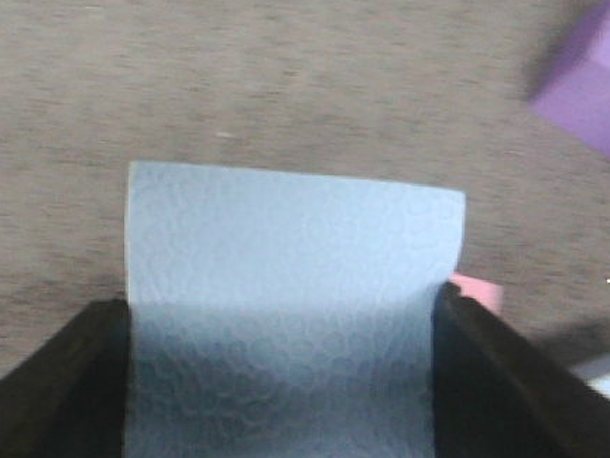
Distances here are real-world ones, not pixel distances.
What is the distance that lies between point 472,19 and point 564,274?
0.144m

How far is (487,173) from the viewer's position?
35.7 centimetres

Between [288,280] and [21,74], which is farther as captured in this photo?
[21,74]

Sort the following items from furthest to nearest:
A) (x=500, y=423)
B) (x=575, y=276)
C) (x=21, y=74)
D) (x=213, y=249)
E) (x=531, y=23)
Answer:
(x=531, y=23), (x=575, y=276), (x=21, y=74), (x=213, y=249), (x=500, y=423)

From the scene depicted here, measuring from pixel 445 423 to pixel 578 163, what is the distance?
289mm

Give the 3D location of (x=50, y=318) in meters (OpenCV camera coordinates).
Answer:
(-0.112, 0.039, 0.305)

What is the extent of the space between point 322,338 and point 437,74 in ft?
0.905

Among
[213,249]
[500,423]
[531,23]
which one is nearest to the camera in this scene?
[500,423]

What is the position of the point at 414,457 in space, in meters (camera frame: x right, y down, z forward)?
(0.018, 0.037, 0.117)

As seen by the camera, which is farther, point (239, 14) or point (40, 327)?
point (239, 14)

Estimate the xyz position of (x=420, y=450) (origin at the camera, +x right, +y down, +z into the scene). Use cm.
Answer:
(1.9, 3.6, 11.8)

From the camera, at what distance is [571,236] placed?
1.169ft

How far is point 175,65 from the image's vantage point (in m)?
0.344

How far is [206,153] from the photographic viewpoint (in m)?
0.335

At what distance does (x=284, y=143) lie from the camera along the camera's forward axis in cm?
34.3

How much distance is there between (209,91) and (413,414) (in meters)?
0.255

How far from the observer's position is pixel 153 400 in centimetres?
11.5

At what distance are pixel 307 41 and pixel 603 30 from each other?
0.141 metres

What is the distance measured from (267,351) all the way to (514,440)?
0.044m

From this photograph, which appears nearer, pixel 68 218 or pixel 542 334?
pixel 68 218

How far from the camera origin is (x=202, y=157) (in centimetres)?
33.4

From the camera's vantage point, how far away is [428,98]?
362 mm

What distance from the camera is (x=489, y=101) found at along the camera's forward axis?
14.47 inches
